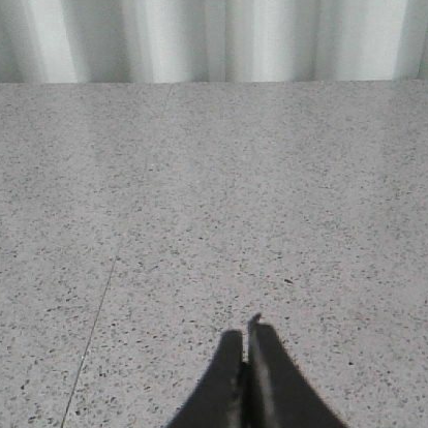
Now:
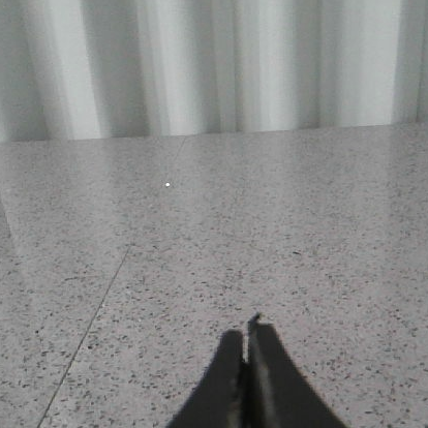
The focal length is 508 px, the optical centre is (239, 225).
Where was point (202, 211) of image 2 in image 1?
[190, 208]
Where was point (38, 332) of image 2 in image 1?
[25, 385]
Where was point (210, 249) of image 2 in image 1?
[199, 269]
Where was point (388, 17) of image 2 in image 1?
out of view
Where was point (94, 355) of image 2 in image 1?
[84, 420]
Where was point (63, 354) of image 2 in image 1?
[52, 417]
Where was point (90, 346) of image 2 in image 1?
[79, 409]
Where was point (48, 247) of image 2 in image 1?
[28, 257]
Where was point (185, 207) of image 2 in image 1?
[172, 201]
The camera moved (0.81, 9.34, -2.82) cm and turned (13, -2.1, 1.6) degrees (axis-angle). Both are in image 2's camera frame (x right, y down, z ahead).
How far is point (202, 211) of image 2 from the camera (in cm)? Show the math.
In image 1: (190, 208)
Lens distortion: small
With the camera's turn undone = (190, 208) rotated by (-13, 2.1, -1.6) degrees = (209, 326)
Disparity in y = 326 - 211 = 115 px
Pixels from centre = 326 - 225 = 101 px
Depth = (focal length * move down - pixels from centre * move ahead) / disparity = (508 * 9.34 - 101 * (-2.82)) / 115 = (4744.72 - (-284.82)) / 115 = 5029.54 / 115 = 43.7 cm
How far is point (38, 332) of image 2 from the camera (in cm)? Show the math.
In image 1: (25, 385)
Lens distortion: small
With the camera's turn undone = (25, 385) rotated by (-13, 2.1, -1.6) degrees = (32, 527)
Disparity in y = 527 - 332 = 195 px
Pixels from centre = 527 - 225 = 302 px
Depth = (focal length * move down - pixels from centre * move ahead) / disparity = (508 * 9.34 - 302 * (-2.82)) / 195 = (4744.72 - (-851.64)) / 195 = 5596.36 / 195 = 28.7 cm
